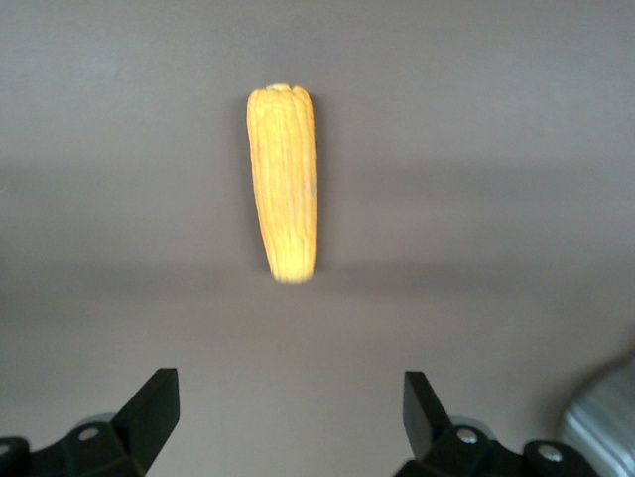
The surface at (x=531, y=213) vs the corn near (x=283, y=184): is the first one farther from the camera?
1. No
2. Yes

2

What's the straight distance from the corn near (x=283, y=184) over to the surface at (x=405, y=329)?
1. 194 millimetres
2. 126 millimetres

1

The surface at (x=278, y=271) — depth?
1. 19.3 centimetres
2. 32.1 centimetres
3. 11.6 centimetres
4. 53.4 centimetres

2

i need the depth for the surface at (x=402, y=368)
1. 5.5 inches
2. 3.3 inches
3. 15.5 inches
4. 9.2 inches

3

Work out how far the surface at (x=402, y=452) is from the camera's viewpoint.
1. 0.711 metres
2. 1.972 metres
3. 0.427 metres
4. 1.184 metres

3

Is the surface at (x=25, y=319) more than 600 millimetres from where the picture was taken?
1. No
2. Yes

1

